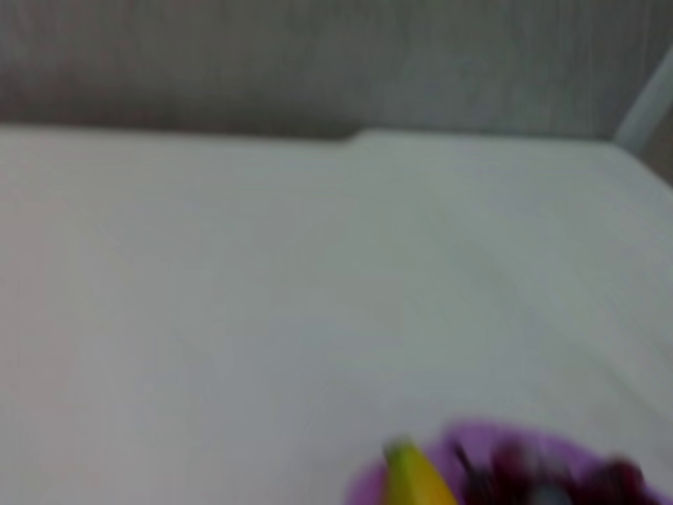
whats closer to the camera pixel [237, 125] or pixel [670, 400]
Pixel [670, 400].
